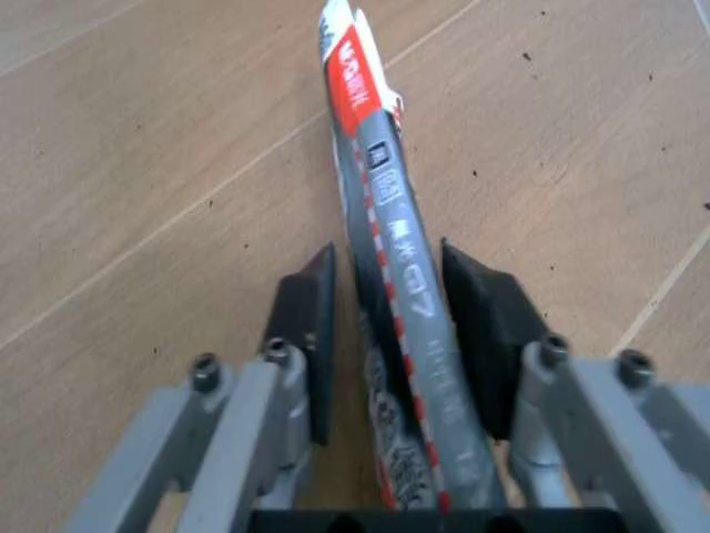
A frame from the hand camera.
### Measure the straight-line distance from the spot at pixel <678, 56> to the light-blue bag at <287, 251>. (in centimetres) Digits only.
not in view

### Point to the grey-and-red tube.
<387, 222>

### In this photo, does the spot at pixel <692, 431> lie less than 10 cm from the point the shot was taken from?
yes

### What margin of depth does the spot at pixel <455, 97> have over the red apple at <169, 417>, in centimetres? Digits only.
can't see any red apple

